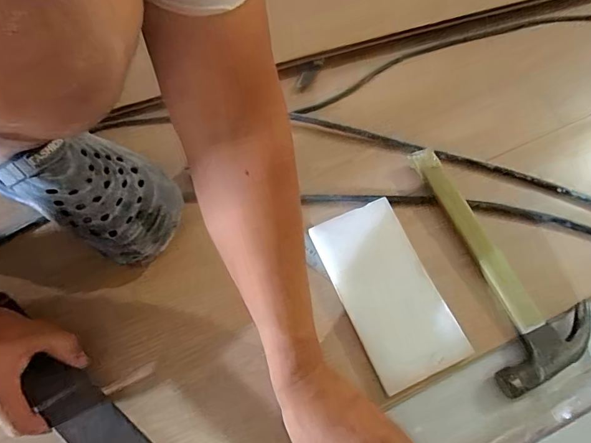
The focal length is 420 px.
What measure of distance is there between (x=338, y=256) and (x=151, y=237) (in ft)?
0.689

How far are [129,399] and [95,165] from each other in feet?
0.845

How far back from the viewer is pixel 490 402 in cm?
43.3

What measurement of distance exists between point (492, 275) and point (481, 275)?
0.012 m

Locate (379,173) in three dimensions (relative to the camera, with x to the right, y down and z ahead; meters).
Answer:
(0.110, -0.062, 0.542)

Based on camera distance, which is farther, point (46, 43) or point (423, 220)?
point (423, 220)

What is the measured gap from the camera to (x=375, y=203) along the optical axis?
1.653 feet

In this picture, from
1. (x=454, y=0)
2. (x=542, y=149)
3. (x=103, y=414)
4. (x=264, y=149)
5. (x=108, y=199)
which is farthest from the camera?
(x=454, y=0)

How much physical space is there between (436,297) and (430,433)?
0.455ft

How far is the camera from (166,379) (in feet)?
1.486

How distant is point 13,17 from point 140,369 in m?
0.387

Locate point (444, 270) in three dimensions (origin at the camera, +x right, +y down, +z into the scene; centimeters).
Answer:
(17.8, 5.8, 49.2)

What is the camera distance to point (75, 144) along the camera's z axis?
1.605 feet

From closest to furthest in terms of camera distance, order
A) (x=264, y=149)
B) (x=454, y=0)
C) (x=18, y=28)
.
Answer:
(x=18, y=28) → (x=264, y=149) → (x=454, y=0)

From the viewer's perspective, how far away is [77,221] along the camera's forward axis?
470mm

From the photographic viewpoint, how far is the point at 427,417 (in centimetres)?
43.3

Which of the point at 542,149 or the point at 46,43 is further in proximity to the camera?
the point at 542,149

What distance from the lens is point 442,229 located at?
49.9cm

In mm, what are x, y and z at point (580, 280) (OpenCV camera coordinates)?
(325, 67, 463)

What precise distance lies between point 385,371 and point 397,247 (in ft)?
0.446

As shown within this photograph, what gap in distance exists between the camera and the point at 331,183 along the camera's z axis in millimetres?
563

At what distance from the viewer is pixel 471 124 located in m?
0.601

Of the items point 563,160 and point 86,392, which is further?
point 563,160
